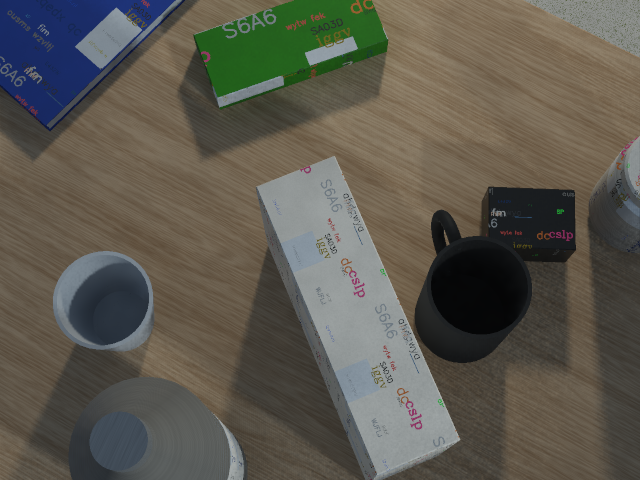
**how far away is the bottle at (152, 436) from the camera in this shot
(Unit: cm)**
57.5

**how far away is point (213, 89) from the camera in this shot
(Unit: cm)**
91.6

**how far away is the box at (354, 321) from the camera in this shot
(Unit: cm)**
72.7

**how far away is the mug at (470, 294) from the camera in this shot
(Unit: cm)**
88.9

